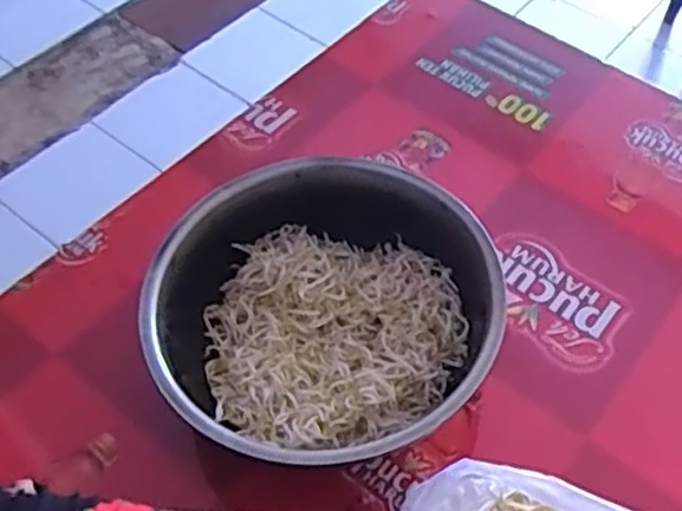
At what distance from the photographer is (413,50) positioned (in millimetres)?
980

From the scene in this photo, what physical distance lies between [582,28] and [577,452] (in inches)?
66.38

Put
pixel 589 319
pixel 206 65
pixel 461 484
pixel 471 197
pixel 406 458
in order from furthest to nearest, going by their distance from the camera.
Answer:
pixel 206 65 > pixel 471 197 > pixel 589 319 > pixel 406 458 > pixel 461 484

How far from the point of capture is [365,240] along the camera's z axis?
772 mm

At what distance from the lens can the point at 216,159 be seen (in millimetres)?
888

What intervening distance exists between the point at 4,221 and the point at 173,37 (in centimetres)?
82.0

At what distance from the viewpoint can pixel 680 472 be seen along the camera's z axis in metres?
0.65

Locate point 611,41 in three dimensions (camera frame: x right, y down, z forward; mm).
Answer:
(740, -586, 2048)

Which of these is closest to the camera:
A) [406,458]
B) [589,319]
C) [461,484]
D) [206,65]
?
[461,484]

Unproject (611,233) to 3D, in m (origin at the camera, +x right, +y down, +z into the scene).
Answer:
(0.290, -0.024, 0.801)

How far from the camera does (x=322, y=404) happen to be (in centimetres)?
66.3

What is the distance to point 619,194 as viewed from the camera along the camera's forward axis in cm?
82.6

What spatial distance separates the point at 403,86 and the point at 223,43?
122.9cm

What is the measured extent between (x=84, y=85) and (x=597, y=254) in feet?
5.17

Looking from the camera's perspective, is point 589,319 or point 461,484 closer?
point 461,484

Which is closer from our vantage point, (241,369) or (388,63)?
(241,369)

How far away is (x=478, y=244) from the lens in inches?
25.34

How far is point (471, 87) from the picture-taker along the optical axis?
3.059 ft

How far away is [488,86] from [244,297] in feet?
1.36

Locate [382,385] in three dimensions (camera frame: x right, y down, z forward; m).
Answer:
(0.036, 0.112, 0.662)

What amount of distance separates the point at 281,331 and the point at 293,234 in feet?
0.34

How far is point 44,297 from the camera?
79.1 cm

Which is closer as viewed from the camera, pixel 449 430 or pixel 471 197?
pixel 449 430
